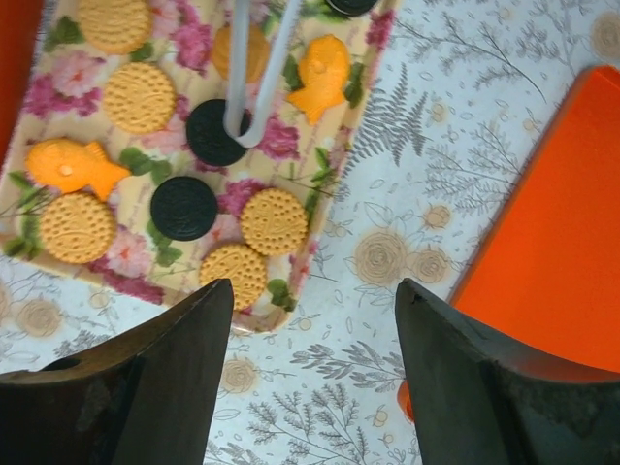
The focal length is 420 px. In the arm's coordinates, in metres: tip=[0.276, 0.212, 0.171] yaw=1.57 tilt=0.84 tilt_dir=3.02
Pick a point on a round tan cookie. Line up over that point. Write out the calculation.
Round tan cookie: at (275, 217)
Spot straight below the gripper: (287, 252)
Offset right in the picture ≈ -0.009 m
Offset up in the picture ≈ 0.025 m
Picture right, in the arm's axes = (cos(yaw), sin(yaw)) = (cos(1.57), sin(1.57)) = (0.001, 1.000)
Picture up, in the arm's axes = (-sin(yaw), cos(yaw)) = (-1.000, 0.001)
Move = offset right × picture right + offset up × picture up = -0.009 × (0.001, 1.000) + 0.025 × (-1.000, 0.001) = (-0.025, -0.009) m
Target = tip + move = (0.276, 0.212) + (-0.025, -0.009) = (0.251, 0.203) m
Length of the move = √((-0.025)² + (-0.009)²) = 0.027 m
Lined up before moving (within 0.02 m)? 0.027 ≥ 0.02, so no
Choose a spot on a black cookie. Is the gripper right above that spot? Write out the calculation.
Black cookie: at (182, 202)
Spot straight below the gripper: (287, 252)
Offset right in the picture ≈ -0.072 m
Offset up in the picture ≈ 0.036 m
Picture right, in the arm's axes = (cos(yaw), sin(yaw)) = (cos(1.57), sin(1.57)) = (0.001, 1.000)
Picture up, in the arm's axes = (-sin(yaw), cos(yaw)) = (-1.000, 0.001)
Move = offset right × picture right + offset up × picture up = -0.072 × (0.001, 1.000) + 0.036 × (-1.000, 0.001) = (-0.036, -0.072) m
Target = tip + move = (0.276, 0.212) + (-0.036, -0.072) = (0.240, 0.140) m
Length of the move = √((-0.036)² + (-0.072)²) = 0.080 m
Lined up (within 0.02 m)? 0.080 ≥ 0.02, so no
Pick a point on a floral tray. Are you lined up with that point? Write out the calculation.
Floral tray: at (148, 265)
Spot straight below the gripper: (287, 252)
Offset right in the picture ≈ -0.100 m
Offset up in the picture ≈ -0.008 m
Picture right, in the arm's axes = (cos(yaw), sin(yaw)) = (cos(1.57), sin(1.57)) = (0.001, 1.000)
Picture up, in the arm's axes = (-sin(yaw), cos(yaw)) = (-1.000, 0.001)
Move = offset right × picture right + offset up × picture up = -0.100 × (0.001, 1.000) + (-0.008) × (-1.000, 0.001) = (0.008, -0.100) m
Target = tip + move = (0.276, 0.212) + (0.008, -0.100) = (0.284, 0.112) m
Length of the move = √(0.008² + (-0.100)²) = 0.100 m
Lined up (within 0.02 m)? 0.100 ≥ 0.02, so no
